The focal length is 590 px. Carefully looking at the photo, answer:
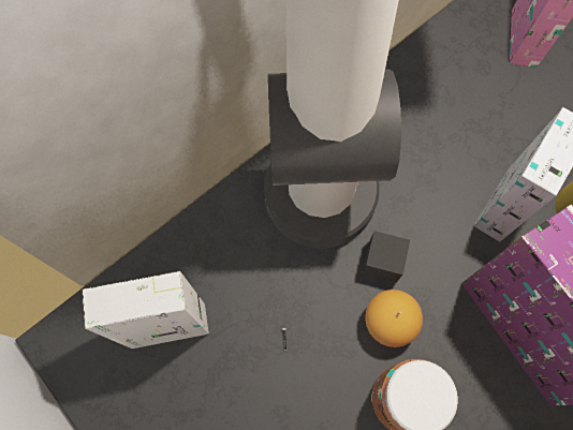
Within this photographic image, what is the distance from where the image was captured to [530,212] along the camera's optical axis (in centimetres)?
63.3

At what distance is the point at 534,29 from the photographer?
74.3cm

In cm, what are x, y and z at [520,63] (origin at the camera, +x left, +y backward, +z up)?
(-32.8, -81.3, 21.2)

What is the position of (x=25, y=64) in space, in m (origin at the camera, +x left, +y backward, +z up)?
(0.367, -0.819, 0.211)

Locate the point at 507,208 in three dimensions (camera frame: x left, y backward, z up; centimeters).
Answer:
(-24.7, -65.5, 0.7)

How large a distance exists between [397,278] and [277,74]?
11.34 inches

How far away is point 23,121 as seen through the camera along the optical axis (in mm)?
904

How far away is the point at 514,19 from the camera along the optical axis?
2.705 feet

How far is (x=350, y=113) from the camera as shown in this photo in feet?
1.615

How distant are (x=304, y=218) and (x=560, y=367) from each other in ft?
1.042

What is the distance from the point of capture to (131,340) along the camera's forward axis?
0.638m

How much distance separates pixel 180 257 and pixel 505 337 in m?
0.398

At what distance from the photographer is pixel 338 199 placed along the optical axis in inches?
25.99

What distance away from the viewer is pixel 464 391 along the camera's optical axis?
67.7 centimetres

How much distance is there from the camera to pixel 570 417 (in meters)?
0.668
